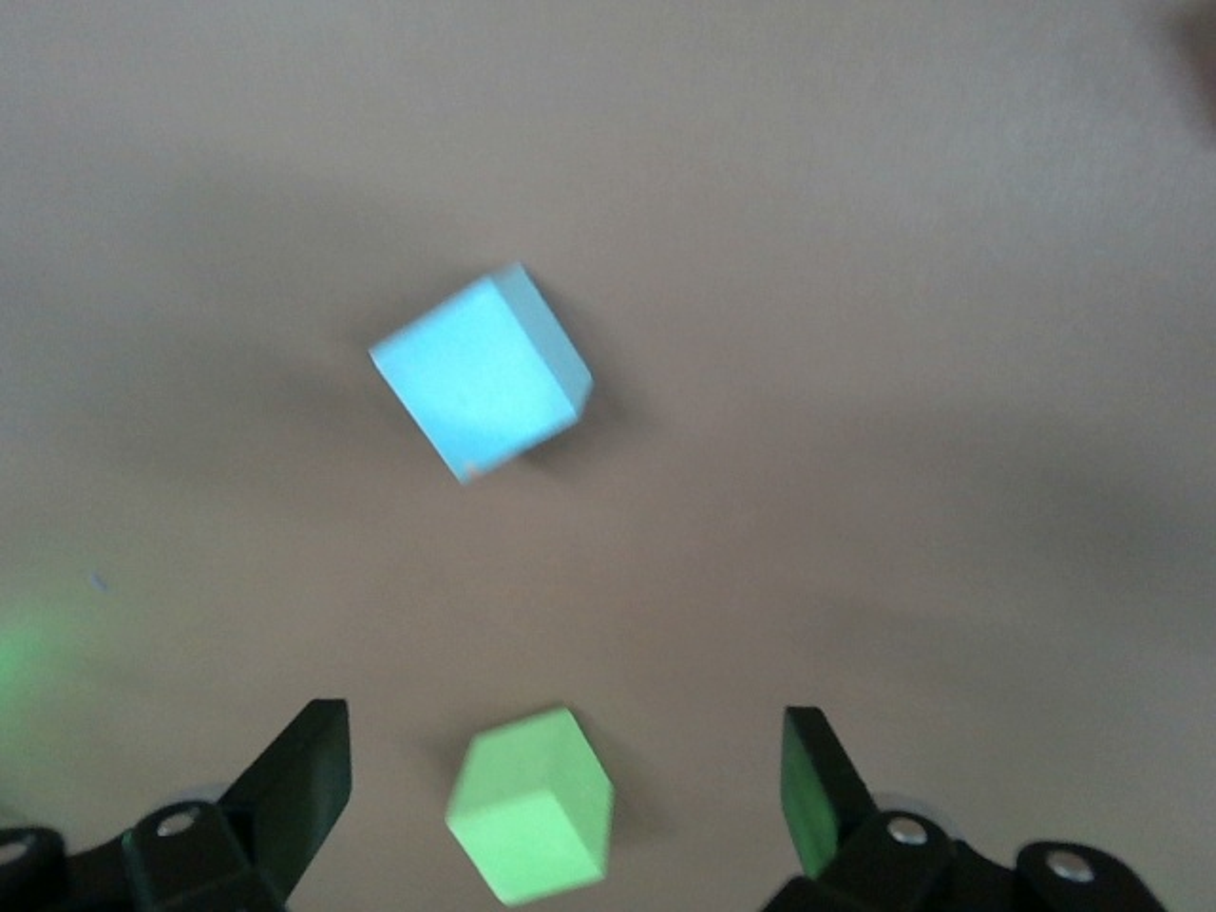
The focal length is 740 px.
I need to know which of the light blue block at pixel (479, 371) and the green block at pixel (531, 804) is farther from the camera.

The green block.

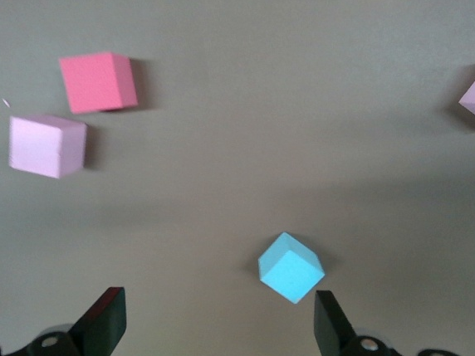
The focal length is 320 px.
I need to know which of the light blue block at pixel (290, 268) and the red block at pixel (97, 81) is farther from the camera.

The light blue block.

